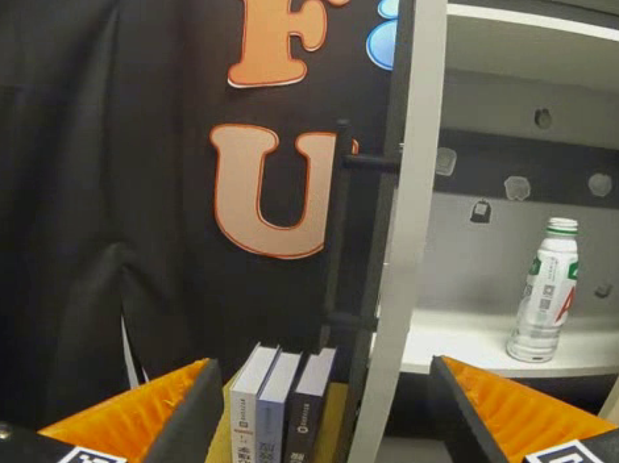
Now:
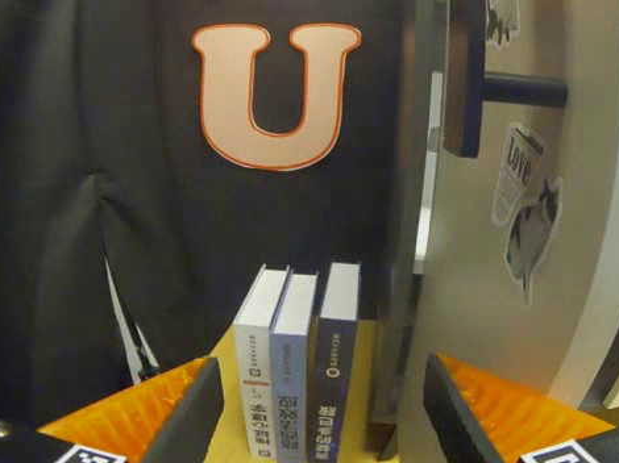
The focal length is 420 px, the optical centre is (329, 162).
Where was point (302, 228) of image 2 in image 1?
[294, 305]
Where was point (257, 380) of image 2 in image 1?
[244, 430]
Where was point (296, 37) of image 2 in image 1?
[302, 143]
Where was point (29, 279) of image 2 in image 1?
[54, 330]
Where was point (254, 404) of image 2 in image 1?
[241, 446]
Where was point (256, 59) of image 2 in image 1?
[265, 160]
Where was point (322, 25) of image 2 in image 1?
[324, 134]
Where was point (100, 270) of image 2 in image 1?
[116, 324]
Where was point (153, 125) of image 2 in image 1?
[171, 205]
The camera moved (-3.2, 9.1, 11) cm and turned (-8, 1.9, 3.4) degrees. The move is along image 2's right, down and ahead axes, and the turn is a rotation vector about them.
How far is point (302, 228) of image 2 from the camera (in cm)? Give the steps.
Same point in image 1: (294, 305)
Lens distortion: too large to triangulate
Depth ≈ 78.4 cm
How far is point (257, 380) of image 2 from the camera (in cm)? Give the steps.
Same point in image 1: (244, 430)
Lens distortion: too large to triangulate
Depth ≈ 37.4 cm
